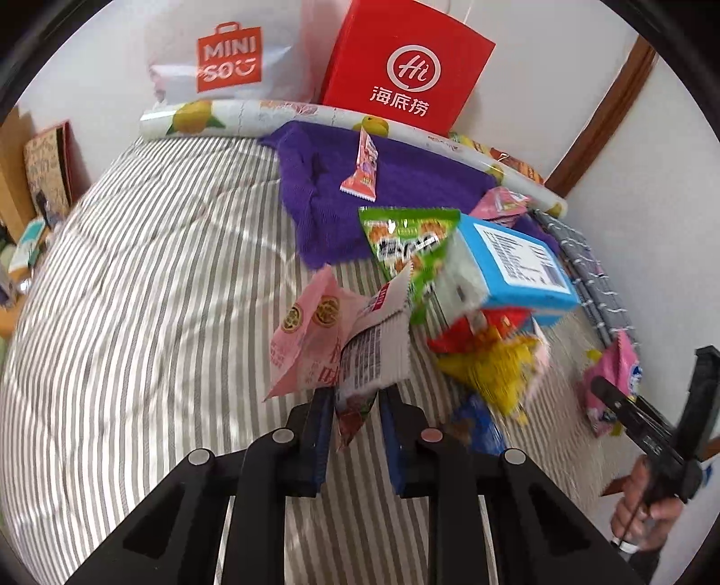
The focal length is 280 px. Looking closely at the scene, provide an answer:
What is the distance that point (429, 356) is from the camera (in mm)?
201

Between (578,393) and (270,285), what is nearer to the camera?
(270,285)

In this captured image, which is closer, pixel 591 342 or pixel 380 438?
pixel 380 438

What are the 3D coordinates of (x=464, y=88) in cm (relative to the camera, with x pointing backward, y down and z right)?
(-31.2, -36.1, 17.7)

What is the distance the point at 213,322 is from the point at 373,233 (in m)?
0.129

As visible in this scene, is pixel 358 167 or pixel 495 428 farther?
pixel 358 167

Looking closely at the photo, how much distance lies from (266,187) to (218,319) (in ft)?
0.519

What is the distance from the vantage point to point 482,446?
0.483 ft

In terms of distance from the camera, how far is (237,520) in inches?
1.69

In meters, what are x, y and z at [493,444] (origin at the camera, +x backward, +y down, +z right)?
(-0.148, 0.086, 0.089)

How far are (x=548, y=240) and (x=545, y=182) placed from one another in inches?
20.42

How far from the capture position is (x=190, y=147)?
26.3 cm

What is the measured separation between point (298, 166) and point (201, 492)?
0.809 ft

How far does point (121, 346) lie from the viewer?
0.131 m

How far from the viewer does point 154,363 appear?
0.445 ft

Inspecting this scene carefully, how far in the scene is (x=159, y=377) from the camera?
13.3cm

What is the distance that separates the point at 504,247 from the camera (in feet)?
0.697

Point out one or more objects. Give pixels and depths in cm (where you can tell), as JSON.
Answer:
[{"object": "purple towel", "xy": [323, 193]}, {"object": "lemon-print roll", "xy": [269, 114], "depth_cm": 27.6}, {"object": "striped bedcover", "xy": [158, 270], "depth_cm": 16.9}, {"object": "white shopping bag", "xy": [225, 59]}, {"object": "green packet", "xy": [405, 243], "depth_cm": 19.0}]
